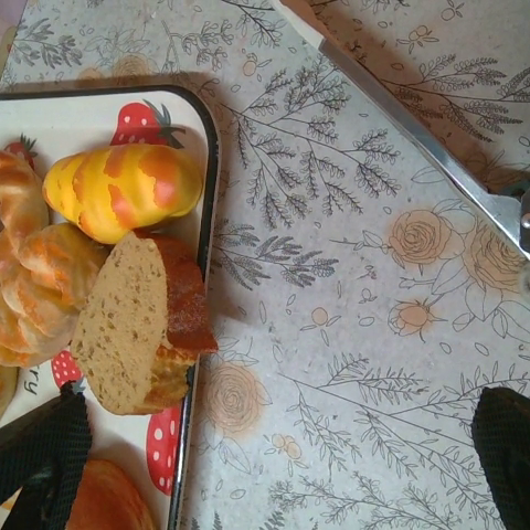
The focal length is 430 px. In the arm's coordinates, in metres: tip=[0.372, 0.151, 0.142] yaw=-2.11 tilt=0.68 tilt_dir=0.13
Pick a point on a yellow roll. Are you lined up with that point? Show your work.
Yellow roll: at (123, 188)
Where the gripper would land if it went straight down: (399, 343)
Error right in the picture ≈ -0.140 m
Error up in the picture ≈ 0.085 m
Picture right, in the arm's axes = (cos(yaw), sin(yaw)) = (cos(-2.11), sin(-2.11)) = (-0.513, -0.858)
Picture up, in the arm's axes = (-sin(yaw), cos(yaw)) = (0.858, -0.513)
Move = error right × picture right + error up × picture up = -0.140 × (-0.513, -0.858) + 0.085 × (0.858, -0.513) = (0.145, 0.077) m
New position = tip + move = (0.372, 0.151) + (0.145, 0.077) = (0.517, 0.228) m
Length of the move = √(0.145² + 0.077²) = 0.164 m
Lined up (within 0.02 m)? 0.164 ≥ 0.02, so no
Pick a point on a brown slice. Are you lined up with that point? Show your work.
Brown slice: at (123, 331)
Where the gripper would land if it went straight down: (399, 343)
Error right in the picture ≈ -0.151 m
Error up in the picture ≈ 0.004 m
Picture right, in the arm's axes = (cos(yaw), sin(yaw)) = (cos(-2.11), sin(-2.11)) = (-0.513, -0.858)
Picture up, in the arm's axes = (-sin(yaw), cos(yaw)) = (0.858, -0.513)
Move = error right × picture right + error up × picture up = -0.151 × (-0.513, -0.858) + 0.004 × (0.858, -0.513) = (0.081, 0.128) m
New position = tip + move = (0.372, 0.151) + (0.081, 0.128) = (0.453, 0.279) m
Length of the move = √(0.081² + 0.128²) = 0.151 m
Lined up (within 0.02 m)? 0.151 ≥ 0.02, so no
